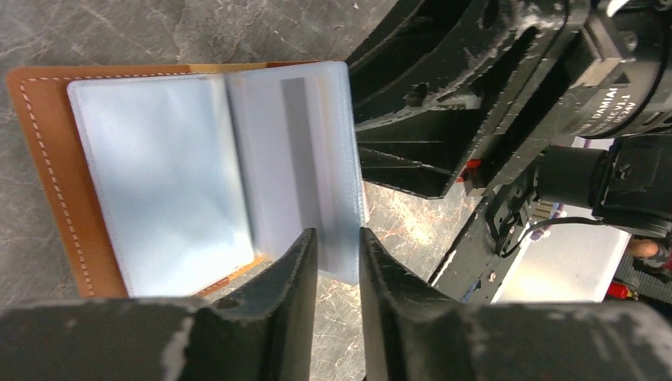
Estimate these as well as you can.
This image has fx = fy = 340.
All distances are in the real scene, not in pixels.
### How distant is pixel [399, 290] from pixel [143, 251]? A rough figure will do. Spell it out.
eleven centimetres

### Tell me if pixel [399, 290] is nearer to the camera than 10 centimetres. Reply YES or NO.
YES

### Which is closer to where the photo was taken from, pixel [421, 227] or pixel [77, 73]?
pixel [77, 73]

### What's the as-the-crow-flies distance from pixel [126, 130] to pixel [421, 227]? A rough figure will do. Spell it out.
twenty-two centimetres

### Looking at this photo, what's the depth of pixel [143, 251]? A rough figure will do. Spell it out.
thirteen centimetres

### Which has the lower depth value, pixel [340, 259] or pixel [126, 130]?
pixel [126, 130]

### Could you tell me how far apart pixel [643, 32] and pixel [77, 73] really are? A rough figure will do. Spell it out.
nineteen centimetres

